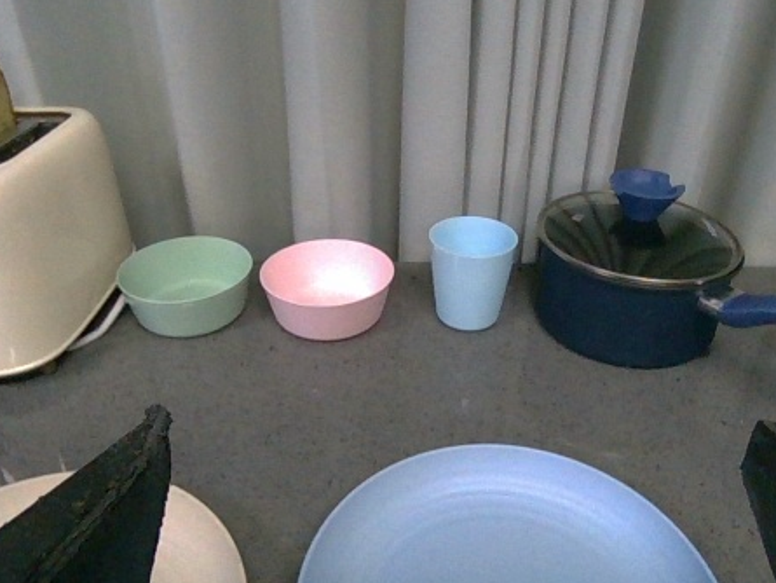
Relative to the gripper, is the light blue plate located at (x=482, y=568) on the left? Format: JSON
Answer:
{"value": false}
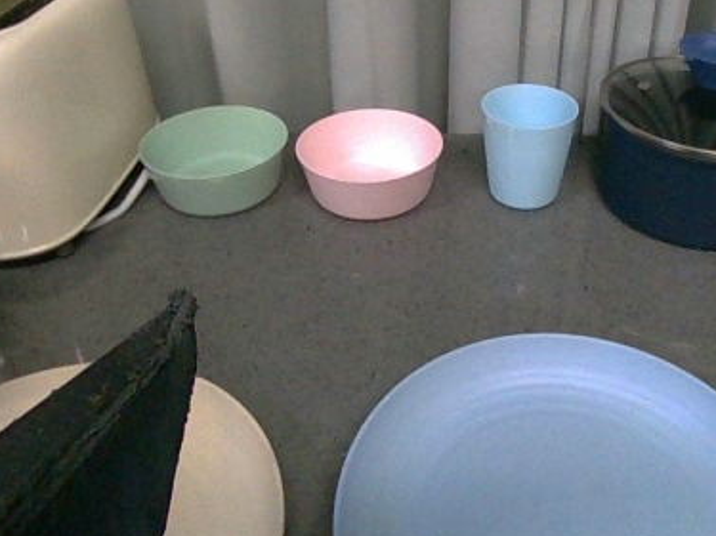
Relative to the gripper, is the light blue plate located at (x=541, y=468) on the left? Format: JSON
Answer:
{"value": false}
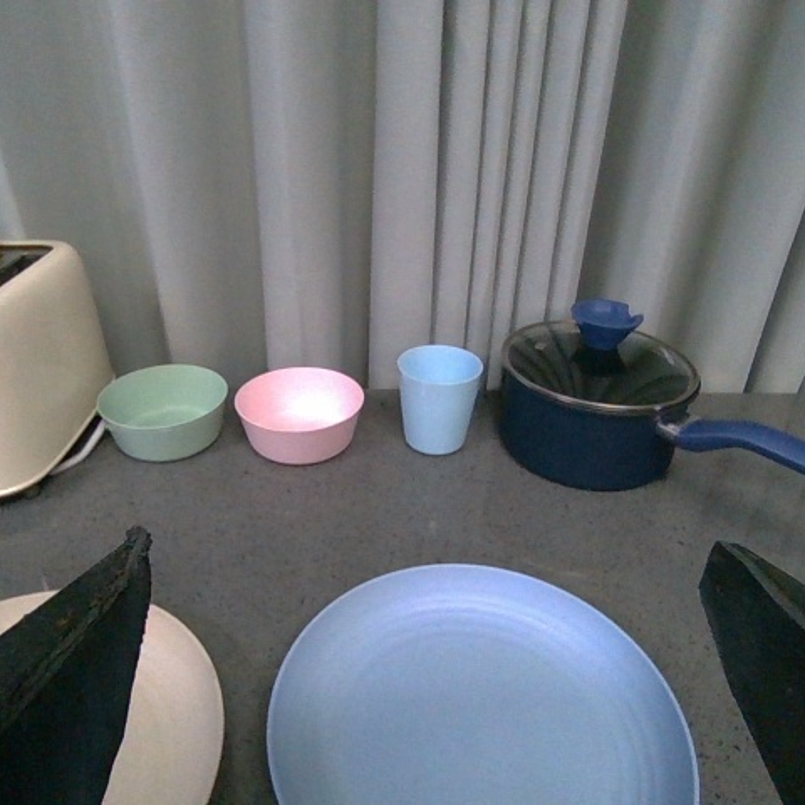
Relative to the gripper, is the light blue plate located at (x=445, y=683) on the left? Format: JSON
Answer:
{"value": false}
